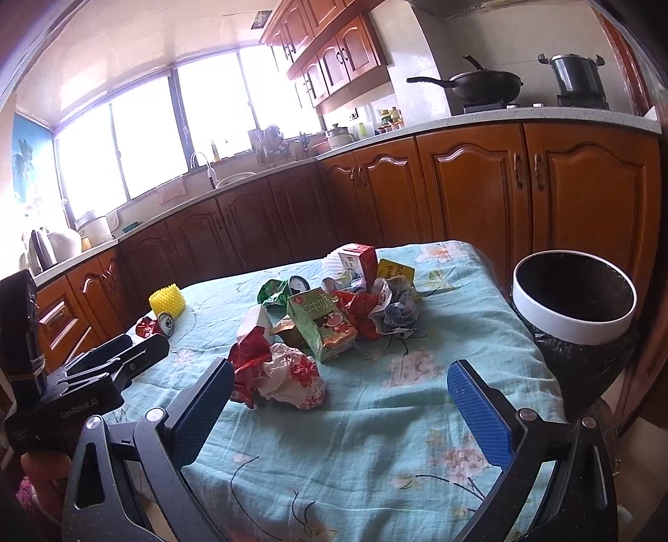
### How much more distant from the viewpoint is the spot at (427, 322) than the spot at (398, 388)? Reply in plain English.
The spot at (427, 322) is farther by 8 cm.

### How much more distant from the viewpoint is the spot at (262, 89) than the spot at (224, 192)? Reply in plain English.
The spot at (262, 89) is farther by 31 cm.

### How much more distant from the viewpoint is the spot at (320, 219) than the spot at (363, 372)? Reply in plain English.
The spot at (320, 219) is farther by 147 cm.

